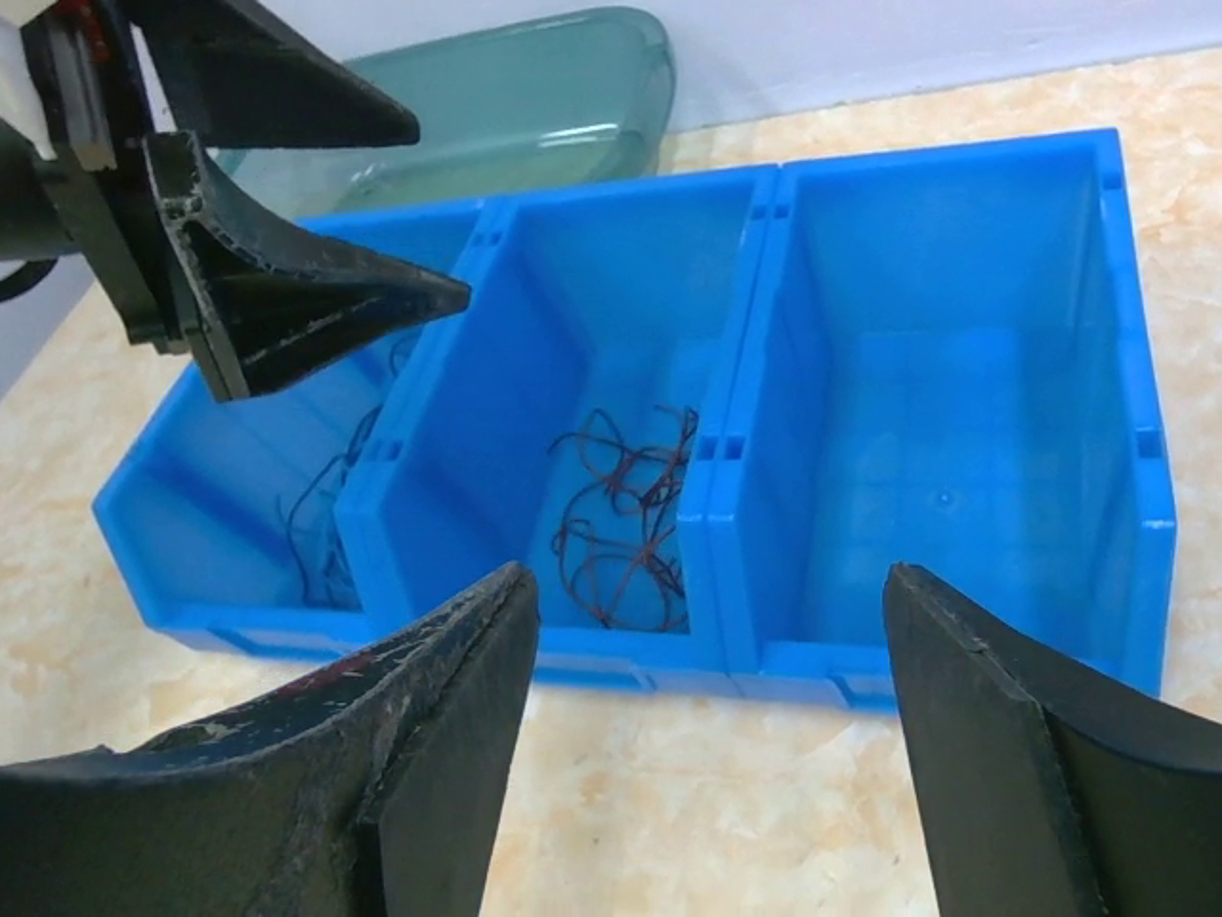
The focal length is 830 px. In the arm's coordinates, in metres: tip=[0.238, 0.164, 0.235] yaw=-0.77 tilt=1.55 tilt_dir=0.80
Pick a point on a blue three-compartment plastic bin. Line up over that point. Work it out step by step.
Blue three-compartment plastic bin: pixel (862, 306)
Where the gripper would land: (874, 871)
Gap right in the picture ≈ 0.029 m
Gap up in the picture ≈ 0.273 m
Picture right, in the arm's axes = (cos(yaw), sin(yaw)) = (cos(-0.77), sin(-0.77)) = (0.718, -0.696)
Picture up, in the arm's axes = (-sin(yaw), cos(yaw)) = (0.696, 0.718)
Move = gap right * picture right + gap up * picture up = 0.029 * (0.718, -0.696) + 0.273 * (0.696, 0.718) = (0.211, 0.176) m
New position = tip + move = (0.238, 0.164) + (0.211, 0.176) = (0.449, 0.340) m
Length of the move = sqrt(0.211^2 + 0.176^2) = 0.275 m
Lined up before moving (within 0.02 m)? 0.275 >= 0.02, so no
